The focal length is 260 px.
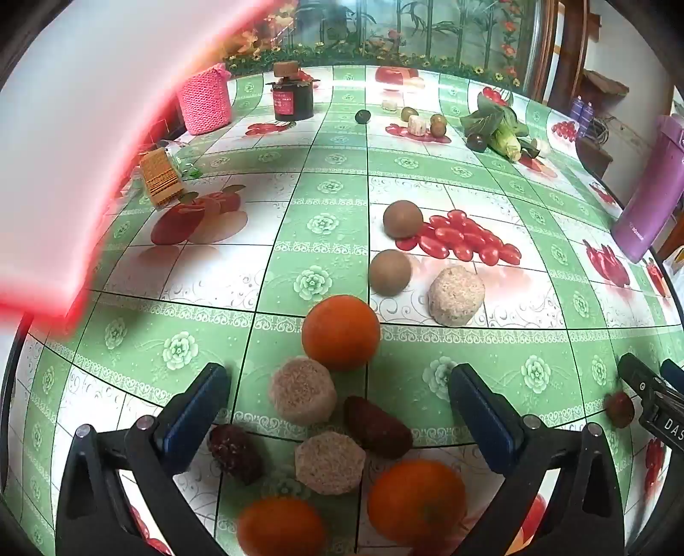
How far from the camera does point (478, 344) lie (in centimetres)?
12.1

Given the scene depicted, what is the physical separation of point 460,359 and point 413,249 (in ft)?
0.24

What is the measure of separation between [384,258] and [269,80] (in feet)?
1.58

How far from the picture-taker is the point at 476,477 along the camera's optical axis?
8.1 centimetres

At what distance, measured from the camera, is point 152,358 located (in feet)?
0.37

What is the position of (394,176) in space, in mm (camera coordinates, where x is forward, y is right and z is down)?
(210, 47, -97)

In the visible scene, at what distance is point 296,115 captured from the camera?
30.2 centimetres

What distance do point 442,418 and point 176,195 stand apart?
26.4 centimetres

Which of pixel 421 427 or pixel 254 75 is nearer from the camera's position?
pixel 421 427

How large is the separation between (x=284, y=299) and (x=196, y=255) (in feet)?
0.24

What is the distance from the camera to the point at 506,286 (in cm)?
14.2

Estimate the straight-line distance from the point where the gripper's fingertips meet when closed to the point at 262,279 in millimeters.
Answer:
60

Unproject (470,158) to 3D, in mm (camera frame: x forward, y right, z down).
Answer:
(251, 152, -151)

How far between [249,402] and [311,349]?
0.04 metres

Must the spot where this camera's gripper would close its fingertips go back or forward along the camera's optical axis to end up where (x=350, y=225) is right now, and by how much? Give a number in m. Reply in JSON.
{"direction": "forward", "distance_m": 0.038}

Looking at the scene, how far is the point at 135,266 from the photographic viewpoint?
0.496 feet

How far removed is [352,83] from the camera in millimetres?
368

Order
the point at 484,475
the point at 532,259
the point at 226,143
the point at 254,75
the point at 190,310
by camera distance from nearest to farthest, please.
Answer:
the point at 484,475 < the point at 190,310 < the point at 532,259 < the point at 226,143 < the point at 254,75

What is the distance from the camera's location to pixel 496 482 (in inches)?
3.06

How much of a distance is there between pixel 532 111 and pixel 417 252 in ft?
1.67

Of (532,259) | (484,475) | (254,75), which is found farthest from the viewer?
(254,75)

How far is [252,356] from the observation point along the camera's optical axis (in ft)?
0.38

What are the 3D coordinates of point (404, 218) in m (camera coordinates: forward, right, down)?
(0.151, 0.039, -0.043)

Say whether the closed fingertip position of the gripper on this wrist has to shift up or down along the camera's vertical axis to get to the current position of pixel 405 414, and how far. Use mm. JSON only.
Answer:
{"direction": "down", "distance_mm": 19}

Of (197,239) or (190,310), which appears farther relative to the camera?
(197,239)

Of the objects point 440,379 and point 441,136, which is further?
point 441,136

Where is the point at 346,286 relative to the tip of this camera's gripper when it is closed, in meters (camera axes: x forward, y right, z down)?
(0.010, 0.004, -0.036)
